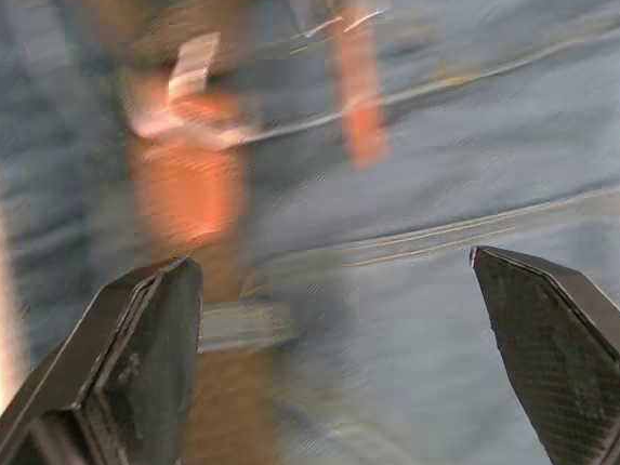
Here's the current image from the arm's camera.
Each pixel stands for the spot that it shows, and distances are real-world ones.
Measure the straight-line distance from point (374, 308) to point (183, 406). About 4 inches.
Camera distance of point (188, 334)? 3 inches, roughly.
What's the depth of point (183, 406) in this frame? It's roughly 3 inches from the lens.
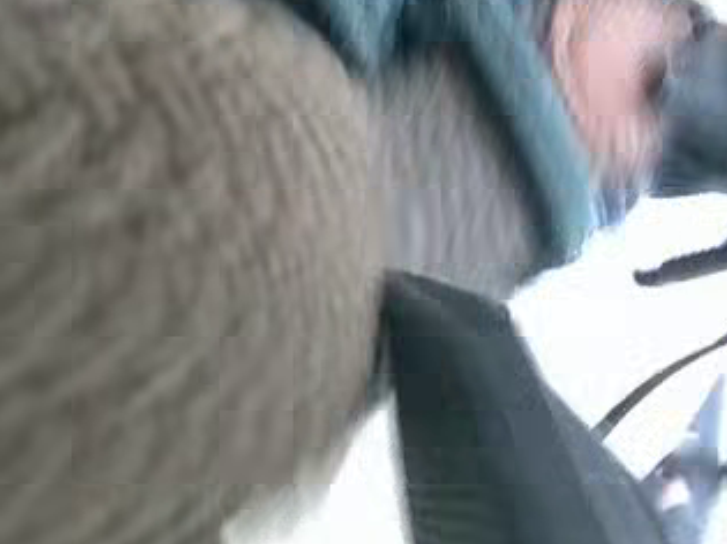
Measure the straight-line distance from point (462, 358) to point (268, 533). About 1 inch.
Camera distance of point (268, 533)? 3 inches, roughly.
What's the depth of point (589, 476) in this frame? It's roughly 3 inches from the lens.
